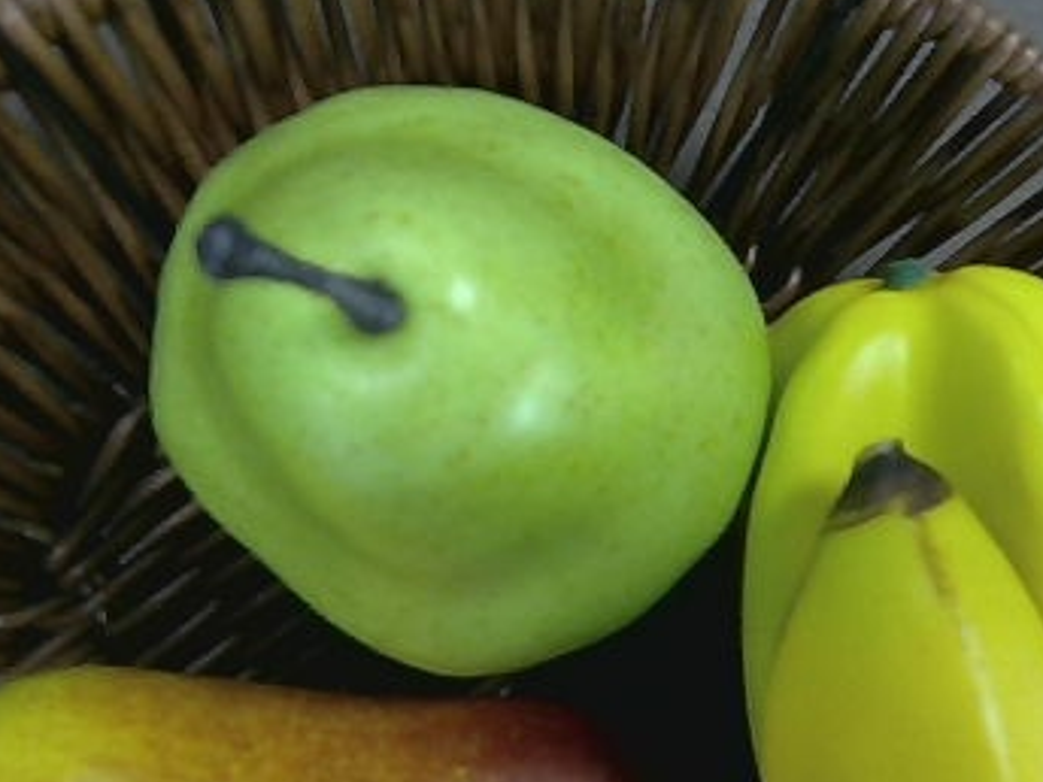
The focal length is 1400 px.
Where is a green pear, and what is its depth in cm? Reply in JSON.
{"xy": [465, 365], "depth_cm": 13.1}
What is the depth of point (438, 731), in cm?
17.7
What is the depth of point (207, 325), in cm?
13.6
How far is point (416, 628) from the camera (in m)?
0.16
